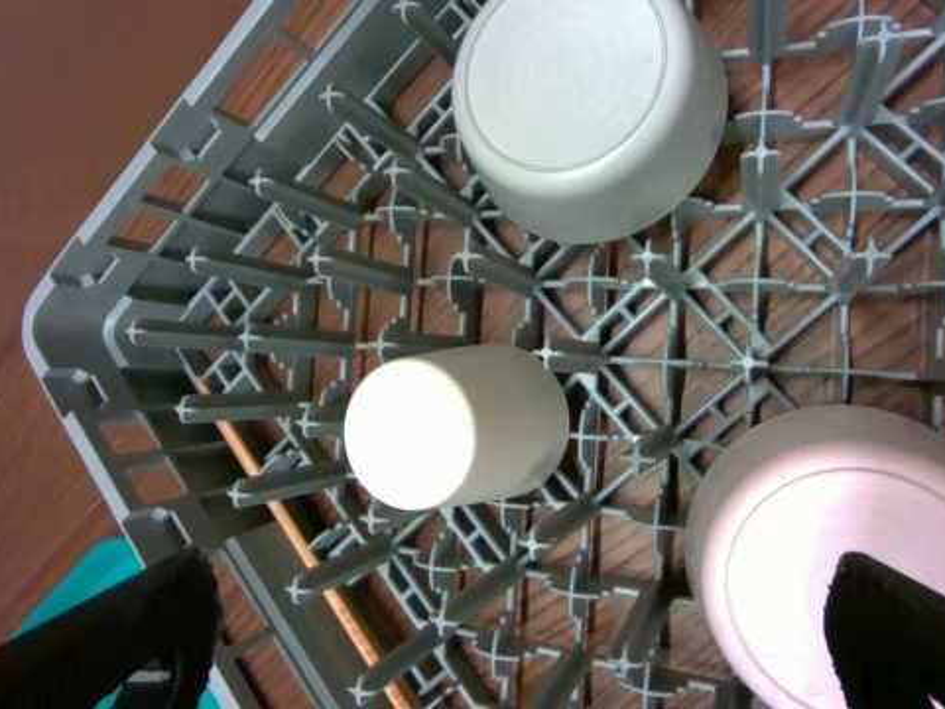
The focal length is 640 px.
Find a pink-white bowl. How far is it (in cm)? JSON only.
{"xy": [851, 509], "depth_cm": 20.1}
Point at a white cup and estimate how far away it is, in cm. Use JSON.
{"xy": [457, 426], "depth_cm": 23.1}
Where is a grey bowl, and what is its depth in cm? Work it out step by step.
Position in the image: (583, 109)
Endpoints: (455, 122), (723, 122)
Size in pixels = 723 − 455 = 268 px
Real size ≈ 10.8 cm
Distance from the camera = focal length × real size ÷ size in pixels = 640 × 10.8 ÷ 268 = 25.8 cm
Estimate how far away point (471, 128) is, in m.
0.256
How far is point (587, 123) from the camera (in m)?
0.240
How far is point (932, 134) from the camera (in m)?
0.271
